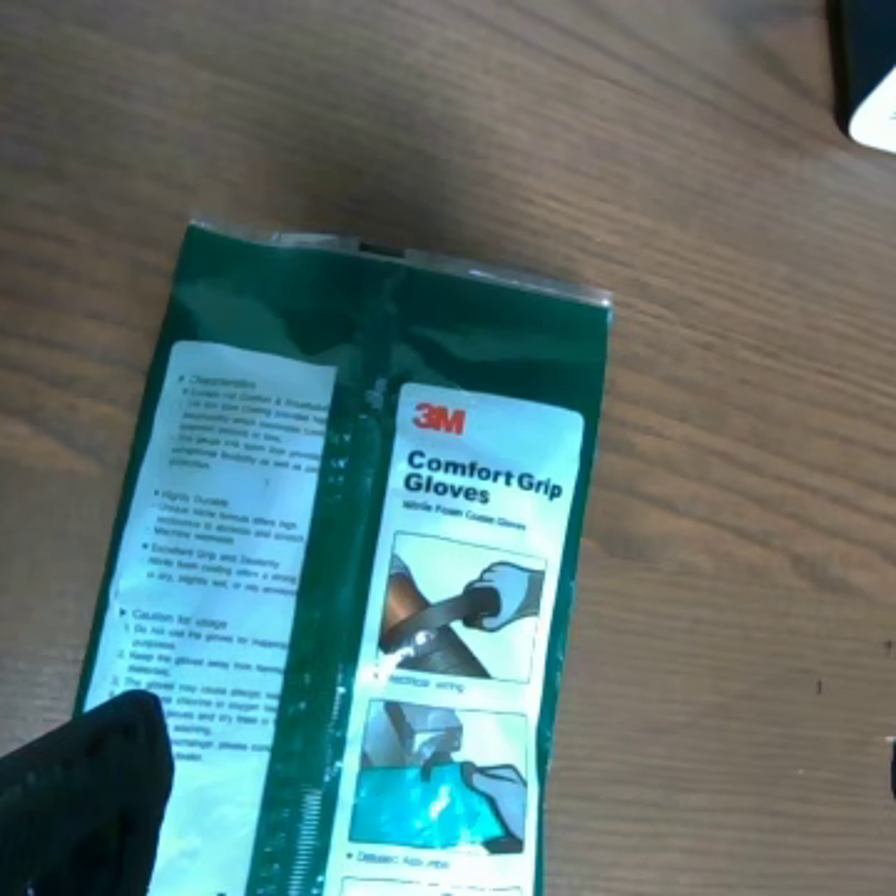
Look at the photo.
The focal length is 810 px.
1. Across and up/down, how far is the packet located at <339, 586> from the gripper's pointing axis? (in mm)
Shift 53 millimetres to the left and 65 millimetres down.
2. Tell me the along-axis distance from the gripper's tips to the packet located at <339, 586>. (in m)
Still 0.119 metres.
